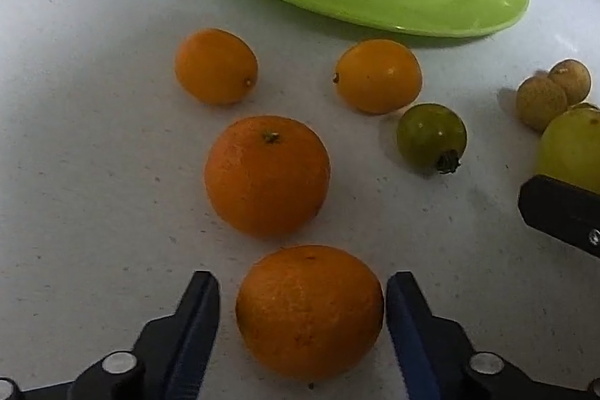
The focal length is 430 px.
What width must the gripper clear to close on the orange at (308, 304)?

Close to 3.9 centimeters.

